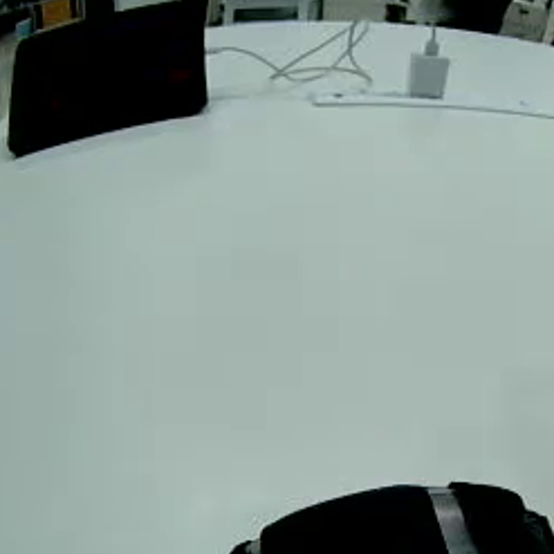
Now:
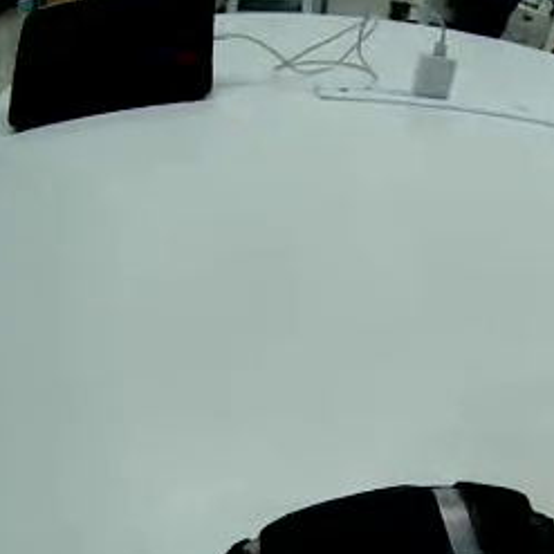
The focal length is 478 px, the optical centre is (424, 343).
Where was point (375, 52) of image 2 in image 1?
[367, 56]
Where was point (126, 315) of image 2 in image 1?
[130, 330]
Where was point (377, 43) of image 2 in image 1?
[369, 47]
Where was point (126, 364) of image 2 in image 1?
[132, 378]
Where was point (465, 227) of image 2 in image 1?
[463, 224]
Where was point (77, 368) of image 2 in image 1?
[84, 385]
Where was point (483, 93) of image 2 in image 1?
[479, 89]
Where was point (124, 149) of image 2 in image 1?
[123, 167]
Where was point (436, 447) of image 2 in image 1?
[438, 445]
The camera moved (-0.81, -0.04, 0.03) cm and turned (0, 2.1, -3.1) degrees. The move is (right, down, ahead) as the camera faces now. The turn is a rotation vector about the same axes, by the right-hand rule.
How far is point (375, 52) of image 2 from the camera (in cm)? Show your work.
In image 1: (367, 56)
Lens distortion: too large to triangulate
Depth ≈ 62.8 cm
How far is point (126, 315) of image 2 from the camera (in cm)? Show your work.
In image 1: (130, 330)
Lens distortion: too large to triangulate
Depth ≈ 20.1 cm
